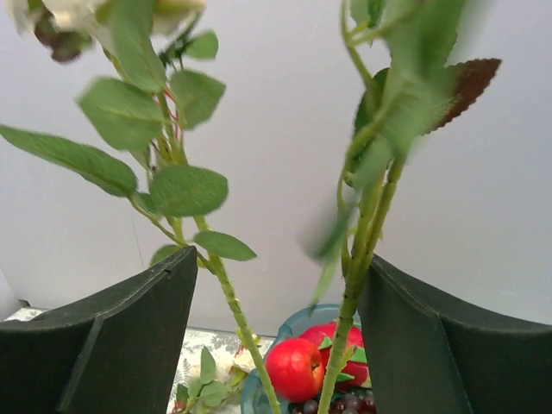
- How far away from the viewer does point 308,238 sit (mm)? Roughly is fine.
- 544 millimeters.
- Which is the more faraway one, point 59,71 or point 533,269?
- Point 59,71.
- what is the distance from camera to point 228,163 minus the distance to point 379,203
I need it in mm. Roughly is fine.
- 424 millimeters.
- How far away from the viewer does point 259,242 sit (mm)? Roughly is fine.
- 572 millimeters.
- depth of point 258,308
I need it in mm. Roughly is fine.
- 626 millimeters.
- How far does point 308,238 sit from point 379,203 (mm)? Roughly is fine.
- 440 millimeters.
